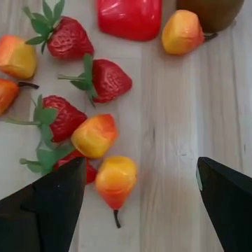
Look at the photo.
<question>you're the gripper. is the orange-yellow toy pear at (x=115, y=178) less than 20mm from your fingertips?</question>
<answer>no</answer>
